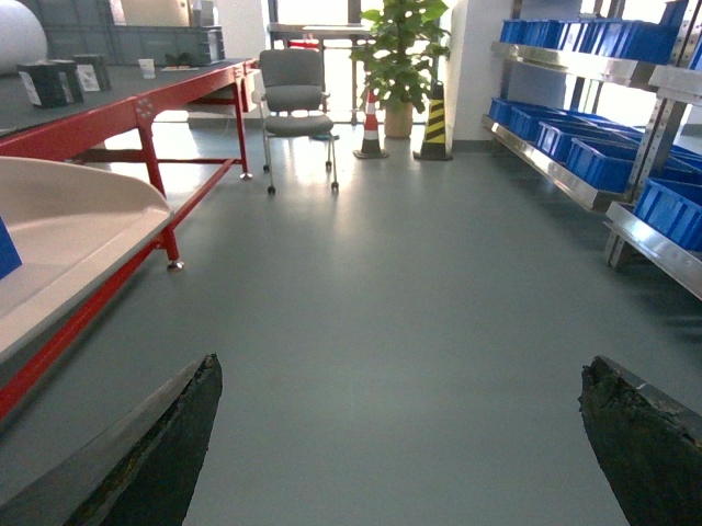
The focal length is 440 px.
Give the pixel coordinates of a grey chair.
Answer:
[295,93]

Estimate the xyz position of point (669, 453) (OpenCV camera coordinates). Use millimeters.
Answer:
(52, 30, 72)

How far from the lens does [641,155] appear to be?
1.965 m

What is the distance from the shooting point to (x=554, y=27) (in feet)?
8.564

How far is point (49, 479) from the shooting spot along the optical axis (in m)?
0.065

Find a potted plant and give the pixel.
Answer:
(402,49)

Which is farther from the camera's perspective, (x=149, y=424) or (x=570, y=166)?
(x=570, y=166)

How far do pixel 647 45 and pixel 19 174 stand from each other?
234.0cm

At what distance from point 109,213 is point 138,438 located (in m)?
0.331

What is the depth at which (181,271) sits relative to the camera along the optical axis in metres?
2.162

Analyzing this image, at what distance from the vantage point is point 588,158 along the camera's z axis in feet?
7.265

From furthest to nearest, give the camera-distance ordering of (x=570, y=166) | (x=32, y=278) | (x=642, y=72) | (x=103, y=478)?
1. (x=570, y=166)
2. (x=642, y=72)
3. (x=32, y=278)
4. (x=103, y=478)

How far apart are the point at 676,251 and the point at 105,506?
1.934 m

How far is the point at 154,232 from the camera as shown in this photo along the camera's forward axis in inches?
13.35

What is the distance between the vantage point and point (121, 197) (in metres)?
0.351

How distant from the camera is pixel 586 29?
88.32 inches

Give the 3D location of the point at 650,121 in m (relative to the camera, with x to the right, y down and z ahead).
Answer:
(1.265, -0.659, 1.882)

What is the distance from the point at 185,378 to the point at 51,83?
1.814 metres

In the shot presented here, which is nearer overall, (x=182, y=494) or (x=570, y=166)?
(x=182, y=494)
